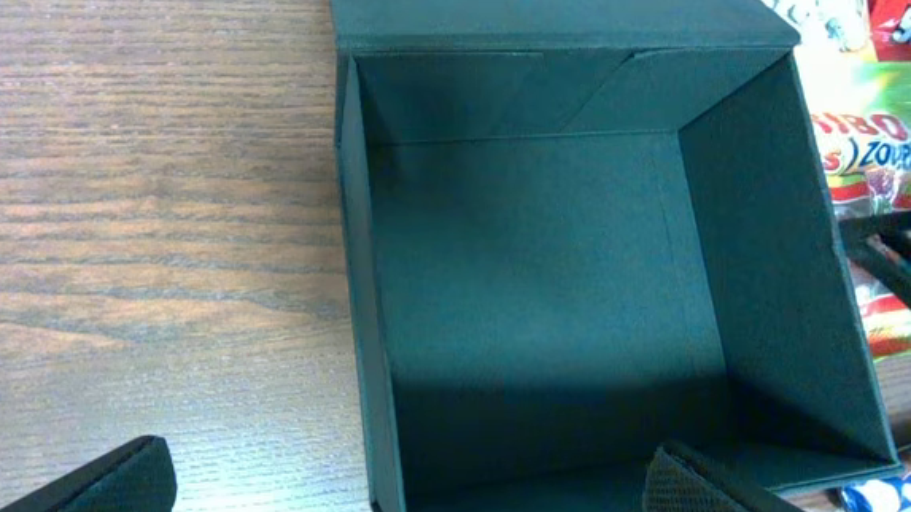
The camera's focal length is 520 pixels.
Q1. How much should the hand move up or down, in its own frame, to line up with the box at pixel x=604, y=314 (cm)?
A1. down 6.1 cm

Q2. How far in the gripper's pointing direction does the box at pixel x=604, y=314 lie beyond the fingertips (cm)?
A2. ~16.5 cm

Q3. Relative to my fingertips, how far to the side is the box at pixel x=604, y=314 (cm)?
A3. right 10.5 cm

